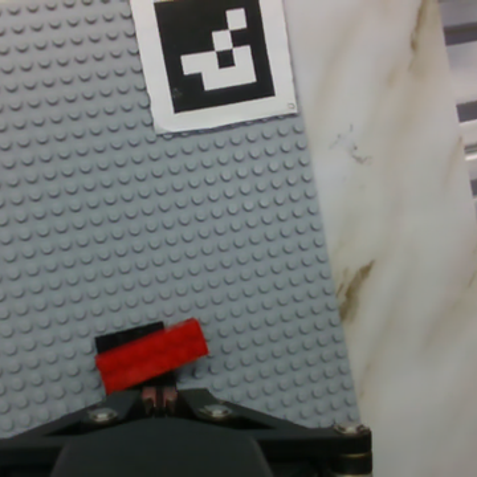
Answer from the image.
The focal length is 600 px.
[INFO] the red brick est. width: 18mm
[INFO] the red brick major axis length: 48mm
